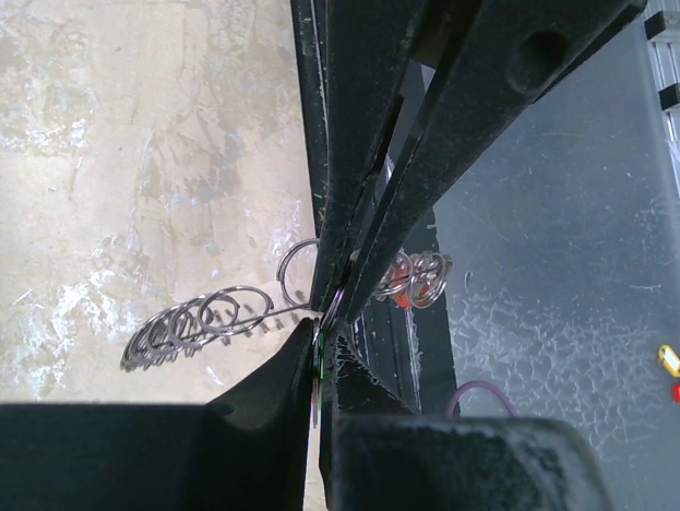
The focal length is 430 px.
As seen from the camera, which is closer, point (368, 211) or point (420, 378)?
point (368, 211)

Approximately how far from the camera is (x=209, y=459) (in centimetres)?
3.3

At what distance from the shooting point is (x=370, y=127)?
0.260 feet

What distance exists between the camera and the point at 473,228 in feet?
1.674

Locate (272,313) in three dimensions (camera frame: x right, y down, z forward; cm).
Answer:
(-7.0, 6.1, 44.3)

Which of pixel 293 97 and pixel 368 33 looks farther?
pixel 293 97

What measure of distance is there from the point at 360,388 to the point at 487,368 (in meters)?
0.452

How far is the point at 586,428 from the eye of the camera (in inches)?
20.25

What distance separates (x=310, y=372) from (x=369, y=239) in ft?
0.113

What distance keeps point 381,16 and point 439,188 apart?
33 millimetres

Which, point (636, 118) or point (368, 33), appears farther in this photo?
point (636, 118)

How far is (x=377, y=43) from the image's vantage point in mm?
70

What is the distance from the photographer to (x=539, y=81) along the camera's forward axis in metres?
0.067

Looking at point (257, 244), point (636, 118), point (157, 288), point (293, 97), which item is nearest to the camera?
point (157, 288)

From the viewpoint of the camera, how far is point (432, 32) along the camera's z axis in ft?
0.234

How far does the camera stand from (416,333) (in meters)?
0.474

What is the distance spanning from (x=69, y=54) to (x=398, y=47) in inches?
19.15

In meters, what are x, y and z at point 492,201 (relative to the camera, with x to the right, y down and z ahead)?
(0.189, -0.067, 0.522)

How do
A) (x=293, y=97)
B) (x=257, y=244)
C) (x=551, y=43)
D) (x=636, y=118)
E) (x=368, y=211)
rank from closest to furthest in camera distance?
(x=551, y=43), (x=368, y=211), (x=257, y=244), (x=293, y=97), (x=636, y=118)

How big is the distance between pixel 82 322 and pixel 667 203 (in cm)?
75.7

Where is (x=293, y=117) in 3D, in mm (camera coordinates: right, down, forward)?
(-53, -156, 480)

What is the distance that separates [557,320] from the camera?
52.4 centimetres

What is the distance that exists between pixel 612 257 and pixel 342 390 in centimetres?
60.2
